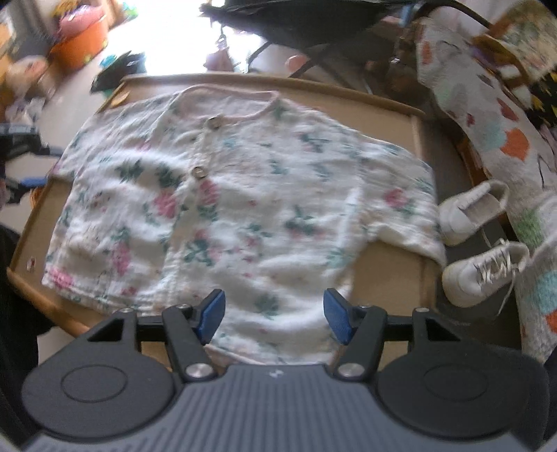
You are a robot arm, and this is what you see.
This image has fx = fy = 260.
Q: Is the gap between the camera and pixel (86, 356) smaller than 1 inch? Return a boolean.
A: False
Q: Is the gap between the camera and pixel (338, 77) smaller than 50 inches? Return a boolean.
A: True
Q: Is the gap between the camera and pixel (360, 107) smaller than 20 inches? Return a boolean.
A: True
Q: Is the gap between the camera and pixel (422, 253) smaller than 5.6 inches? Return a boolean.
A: False
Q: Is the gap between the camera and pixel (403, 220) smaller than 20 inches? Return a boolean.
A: True
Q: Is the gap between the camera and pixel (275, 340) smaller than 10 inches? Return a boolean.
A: True
